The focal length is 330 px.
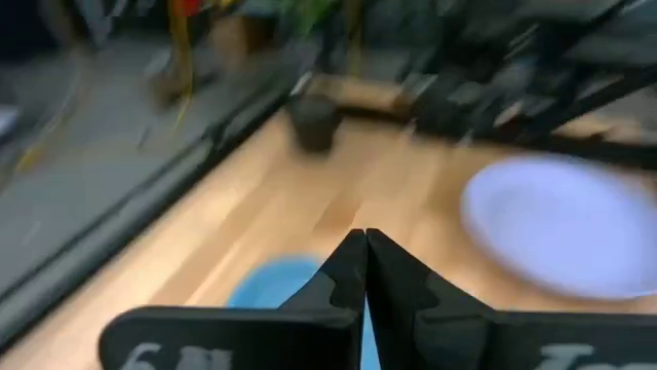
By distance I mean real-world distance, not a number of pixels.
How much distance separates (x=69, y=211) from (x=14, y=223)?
11.33 inches

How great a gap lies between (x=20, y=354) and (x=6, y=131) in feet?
10.880

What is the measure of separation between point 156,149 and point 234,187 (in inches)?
87.86

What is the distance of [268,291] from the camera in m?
0.406

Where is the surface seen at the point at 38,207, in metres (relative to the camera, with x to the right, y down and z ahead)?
(-1.829, 0.116, 2.052)

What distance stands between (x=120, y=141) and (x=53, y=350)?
2694 mm

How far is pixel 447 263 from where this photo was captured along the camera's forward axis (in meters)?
0.447

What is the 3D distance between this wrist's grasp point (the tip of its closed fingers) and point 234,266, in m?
0.395

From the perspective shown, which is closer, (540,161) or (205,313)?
(205,313)

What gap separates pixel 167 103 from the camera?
3124 millimetres

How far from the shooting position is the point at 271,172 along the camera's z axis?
2.098 feet

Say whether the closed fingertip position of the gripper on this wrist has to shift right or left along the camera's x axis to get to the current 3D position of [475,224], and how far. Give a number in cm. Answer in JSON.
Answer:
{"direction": "right", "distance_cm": 19.2}

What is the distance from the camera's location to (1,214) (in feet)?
6.616

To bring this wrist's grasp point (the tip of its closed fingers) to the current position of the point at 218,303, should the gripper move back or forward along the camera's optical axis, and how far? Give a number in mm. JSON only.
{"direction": "forward", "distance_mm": 310}

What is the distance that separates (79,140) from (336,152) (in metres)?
2.885

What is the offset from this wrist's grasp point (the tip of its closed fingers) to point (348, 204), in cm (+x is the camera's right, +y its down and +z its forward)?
(1.8, 0.7, 44.7)

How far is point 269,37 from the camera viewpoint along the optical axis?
3.544 m

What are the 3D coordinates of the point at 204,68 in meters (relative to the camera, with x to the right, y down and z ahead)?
(-1.406, -1.333, 3.673)

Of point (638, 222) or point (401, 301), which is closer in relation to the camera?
point (401, 301)

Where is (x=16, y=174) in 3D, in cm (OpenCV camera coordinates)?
(-225.4, -10.2, 235.8)

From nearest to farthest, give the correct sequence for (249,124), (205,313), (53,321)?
(205,313), (53,321), (249,124)

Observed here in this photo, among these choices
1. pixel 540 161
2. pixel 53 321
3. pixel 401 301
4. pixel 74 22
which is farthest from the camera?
pixel 74 22

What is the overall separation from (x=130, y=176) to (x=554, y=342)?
103.31 inches

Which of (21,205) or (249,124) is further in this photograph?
(21,205)

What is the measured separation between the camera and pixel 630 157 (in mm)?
579

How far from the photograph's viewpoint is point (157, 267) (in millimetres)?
465

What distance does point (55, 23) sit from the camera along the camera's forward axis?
3310mm
